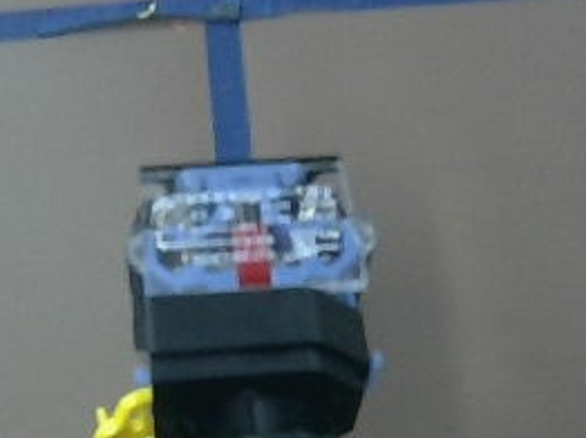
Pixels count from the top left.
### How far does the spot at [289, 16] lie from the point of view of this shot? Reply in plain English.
The camera is 295 mm from the spot at [289, 16].

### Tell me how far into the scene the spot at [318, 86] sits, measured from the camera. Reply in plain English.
Looks like 286 mm.

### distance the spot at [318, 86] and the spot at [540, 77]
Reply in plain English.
Close to 59 mm.

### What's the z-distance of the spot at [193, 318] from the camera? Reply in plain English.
Approximately 149 mm.

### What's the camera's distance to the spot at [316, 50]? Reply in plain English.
Somewhere near 291 mm.

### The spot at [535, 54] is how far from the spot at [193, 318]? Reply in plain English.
That's roughly 175 mm.

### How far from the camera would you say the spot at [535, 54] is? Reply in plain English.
Maybe 294 mm.

